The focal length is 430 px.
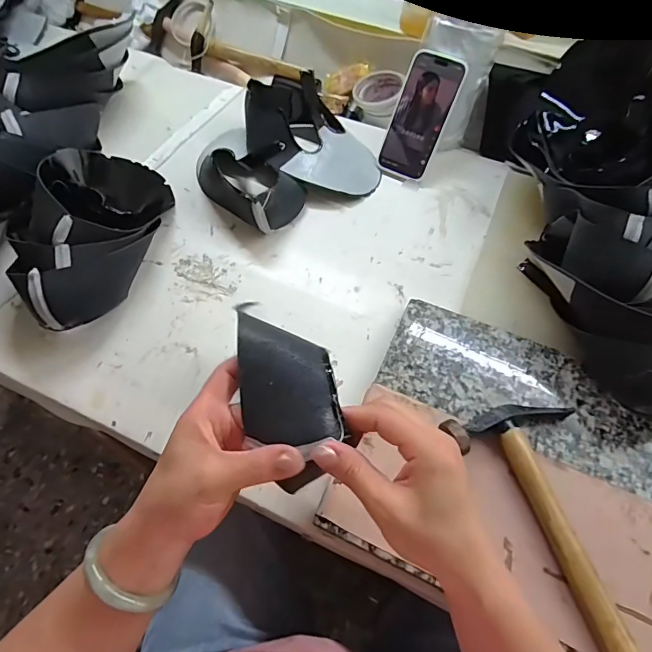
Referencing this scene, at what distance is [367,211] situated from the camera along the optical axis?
2.058 feet

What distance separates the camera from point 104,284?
0.501m

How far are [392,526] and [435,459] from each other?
0.046 metres

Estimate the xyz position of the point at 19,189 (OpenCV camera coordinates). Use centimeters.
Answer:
(-40.7, -18.1, 56.7)

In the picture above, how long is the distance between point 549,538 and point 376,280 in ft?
1.111

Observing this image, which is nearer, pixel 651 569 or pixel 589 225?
pixel 651 569

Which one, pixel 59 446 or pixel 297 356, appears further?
pixel 59 446

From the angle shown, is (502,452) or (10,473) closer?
(502,452)

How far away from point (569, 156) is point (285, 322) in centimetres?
46.2

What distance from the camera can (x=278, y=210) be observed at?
59.2 cm

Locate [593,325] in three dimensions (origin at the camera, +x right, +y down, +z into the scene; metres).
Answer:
(0.283, 0.000, 0.452)

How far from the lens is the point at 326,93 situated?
2.642ft

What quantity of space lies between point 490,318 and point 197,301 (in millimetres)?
369

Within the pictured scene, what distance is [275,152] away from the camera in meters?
0.598

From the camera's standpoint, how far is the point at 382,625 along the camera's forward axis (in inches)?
36.10

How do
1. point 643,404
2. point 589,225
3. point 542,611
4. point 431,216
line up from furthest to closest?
point 431,216 → point 589,225 → point 643,404 → point 542,611

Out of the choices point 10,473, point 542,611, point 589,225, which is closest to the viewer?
point 542,611

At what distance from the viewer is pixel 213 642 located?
447mm

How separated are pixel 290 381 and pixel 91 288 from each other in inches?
12.97

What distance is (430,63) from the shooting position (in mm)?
594

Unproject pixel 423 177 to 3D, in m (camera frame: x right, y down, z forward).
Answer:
(0.150, -0.228, 0.657)

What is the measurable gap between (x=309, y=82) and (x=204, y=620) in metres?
0.668

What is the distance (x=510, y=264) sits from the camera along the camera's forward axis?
0.546 m
